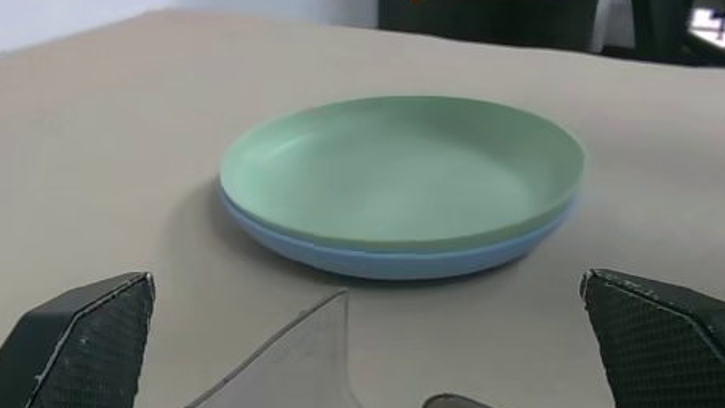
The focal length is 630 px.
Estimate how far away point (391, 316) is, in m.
0.273
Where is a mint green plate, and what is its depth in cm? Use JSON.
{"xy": [383, 172], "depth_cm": 38.3}
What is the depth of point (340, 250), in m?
0.274
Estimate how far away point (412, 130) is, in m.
0.415
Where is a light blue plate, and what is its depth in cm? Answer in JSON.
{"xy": [380, 266], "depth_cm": 27.3}
